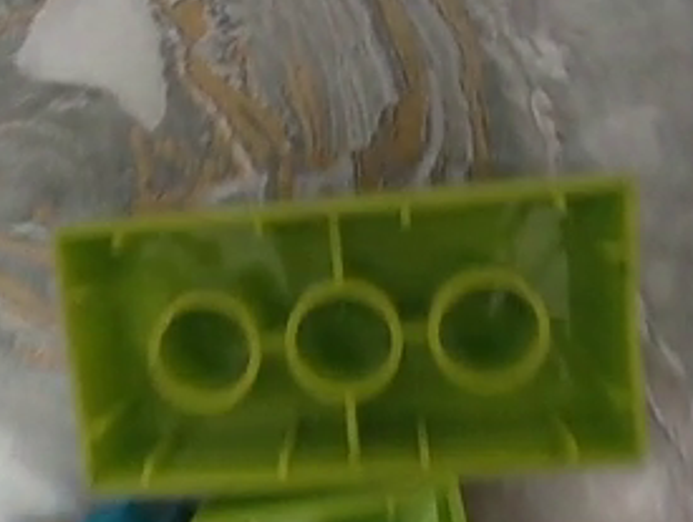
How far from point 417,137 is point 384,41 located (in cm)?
1.3

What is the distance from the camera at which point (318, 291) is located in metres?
0.109

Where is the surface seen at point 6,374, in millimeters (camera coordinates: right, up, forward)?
(-48, -16, 135)

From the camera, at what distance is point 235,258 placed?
0.112 m

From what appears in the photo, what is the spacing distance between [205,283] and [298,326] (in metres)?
0.013

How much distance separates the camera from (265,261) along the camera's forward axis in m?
0.112

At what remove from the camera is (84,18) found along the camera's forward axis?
0.129 meters

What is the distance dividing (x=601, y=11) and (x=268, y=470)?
69 mm

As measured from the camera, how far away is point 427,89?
12.9cm

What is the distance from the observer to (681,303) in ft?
0.428

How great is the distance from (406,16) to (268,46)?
1.8 cm

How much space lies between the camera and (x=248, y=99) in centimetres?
13.0

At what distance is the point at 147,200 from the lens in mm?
131

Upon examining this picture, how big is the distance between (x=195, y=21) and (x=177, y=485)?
60mm

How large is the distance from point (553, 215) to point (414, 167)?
0.026 metres

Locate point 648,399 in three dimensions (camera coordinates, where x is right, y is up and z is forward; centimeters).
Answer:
(3.9, -1.8, 13.2)

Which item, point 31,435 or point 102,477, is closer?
point 102,477

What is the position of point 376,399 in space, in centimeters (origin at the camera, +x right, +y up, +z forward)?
(0.3, -1.6, 11.6)

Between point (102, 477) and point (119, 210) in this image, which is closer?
point (102, 477)

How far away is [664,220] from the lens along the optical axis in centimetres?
12.9
